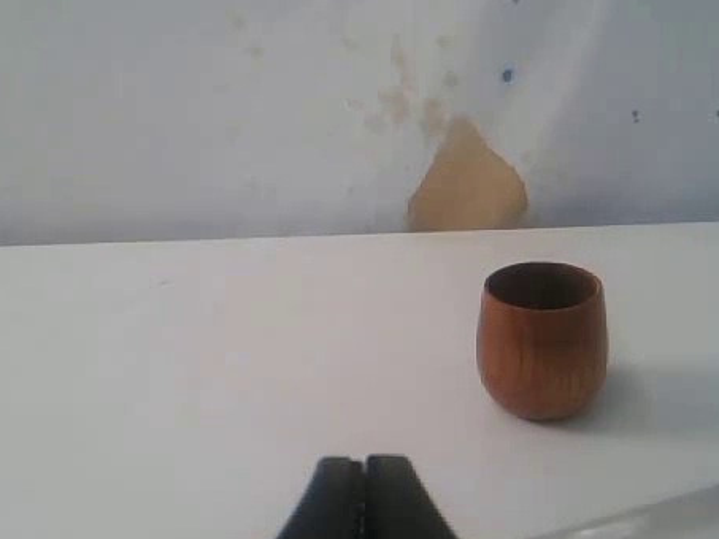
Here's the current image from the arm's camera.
- the brown wooden cup est. width: 7.0 centimeters
- the brown wooden cup z distance from camera: 41.2 centimeters
